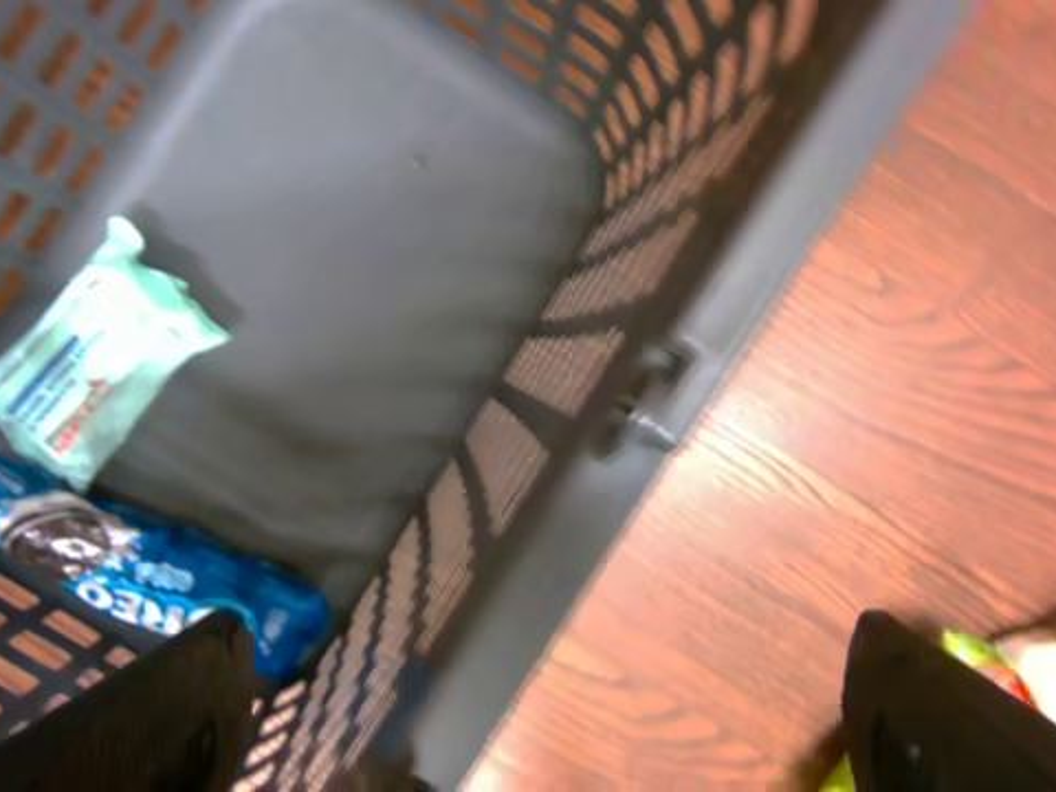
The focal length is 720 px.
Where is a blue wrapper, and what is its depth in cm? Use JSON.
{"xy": [144, 568], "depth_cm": 35.1}
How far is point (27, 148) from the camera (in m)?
0.31
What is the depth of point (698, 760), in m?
0.43
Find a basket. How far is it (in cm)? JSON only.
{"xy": [441, 185], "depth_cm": 38.1}
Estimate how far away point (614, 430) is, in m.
0.14
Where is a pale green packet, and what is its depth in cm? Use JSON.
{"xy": [64, 392], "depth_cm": 34.1}
